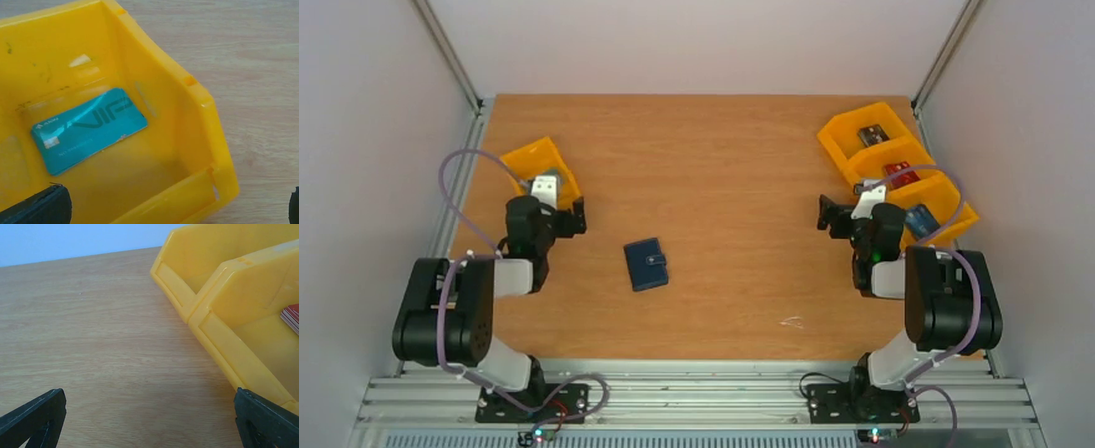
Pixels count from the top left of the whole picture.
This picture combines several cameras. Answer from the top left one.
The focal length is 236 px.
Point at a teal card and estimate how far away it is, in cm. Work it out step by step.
Pixel: (88, 130)
Edges: (40, 152), (136, 108)
Apparent span = sqrt((136 - 40)^2 + (152 - 108)^2) = 106 px
Physical span ≈ 8.5 cm
Distance from the camera = focal length * physical span / apparent span = 236 * 8.5 / 106 = 18.9 cm
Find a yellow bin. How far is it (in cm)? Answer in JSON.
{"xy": [219, 155], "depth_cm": 13.2}
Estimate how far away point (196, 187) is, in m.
0.13
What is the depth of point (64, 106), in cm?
21.4
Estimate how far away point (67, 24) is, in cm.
18.4
